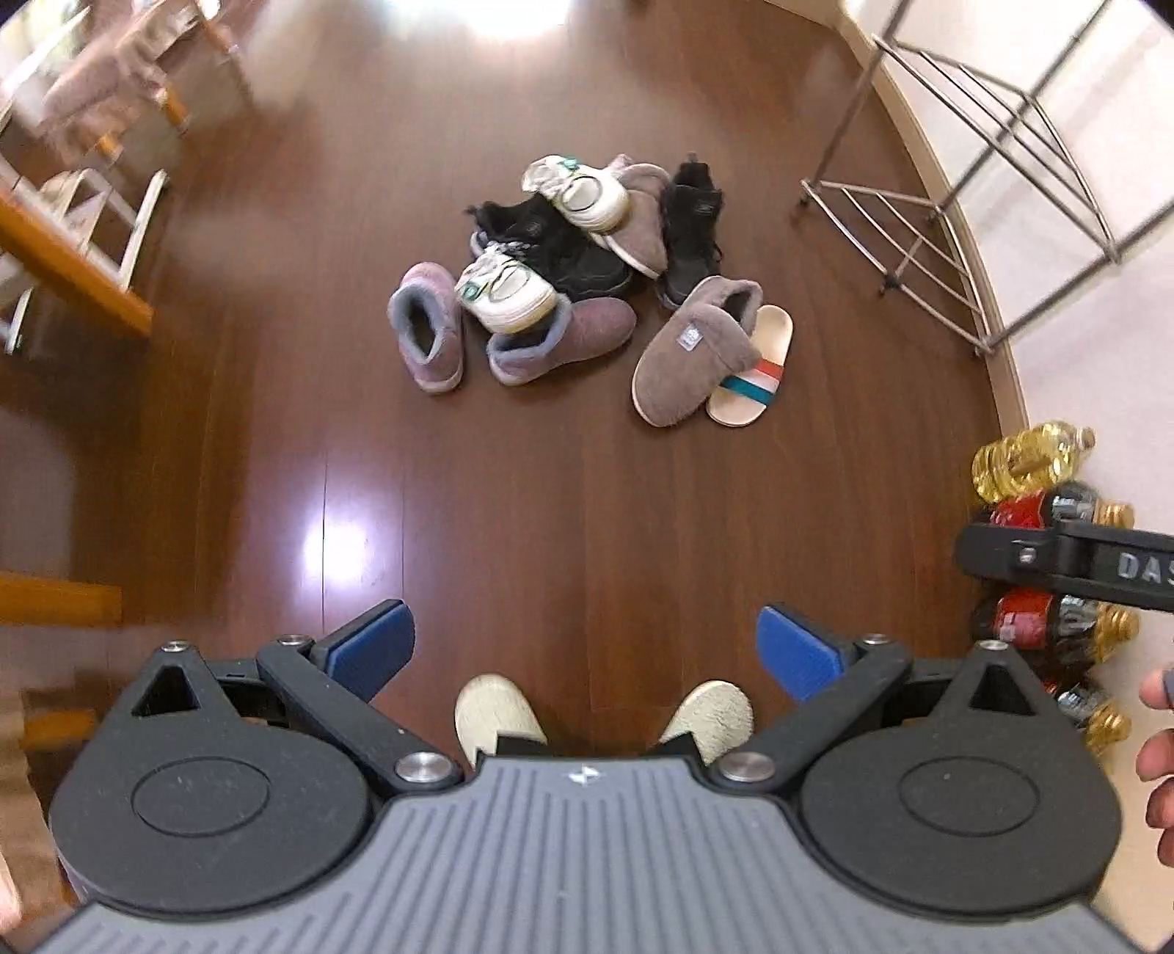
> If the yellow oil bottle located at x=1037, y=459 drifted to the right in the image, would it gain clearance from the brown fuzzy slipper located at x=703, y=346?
Yes.
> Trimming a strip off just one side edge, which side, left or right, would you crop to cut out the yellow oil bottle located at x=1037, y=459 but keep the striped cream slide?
Right.
